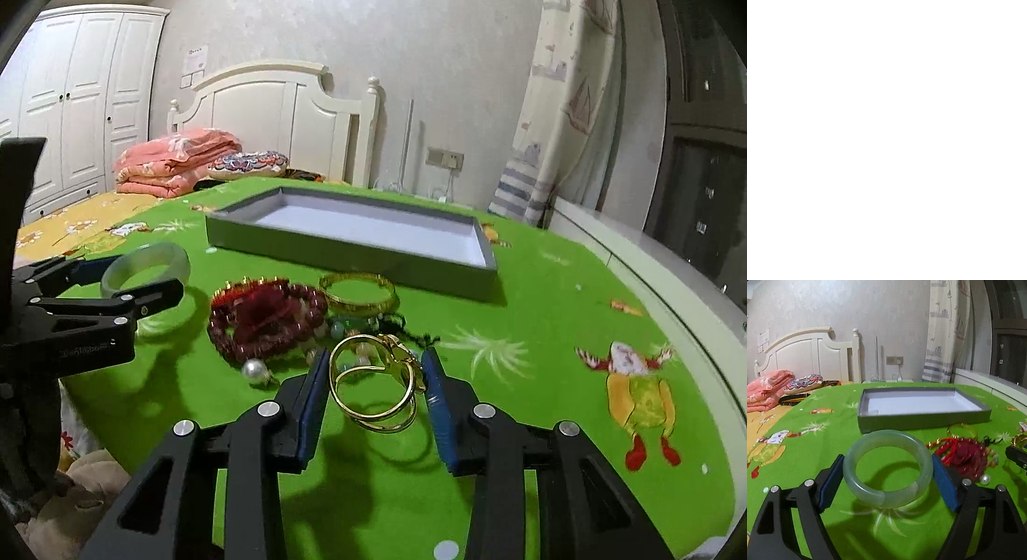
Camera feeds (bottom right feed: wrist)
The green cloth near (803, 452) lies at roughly 17.5 cm from the camera.
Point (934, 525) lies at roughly 8.6 cm from the camera.
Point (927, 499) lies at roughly 11.3 cm from the camera.
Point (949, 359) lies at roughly 75.4 cm from the camera.
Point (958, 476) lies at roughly 7.3 cm from the camera.
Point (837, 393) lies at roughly 44.0 cm from the camera.
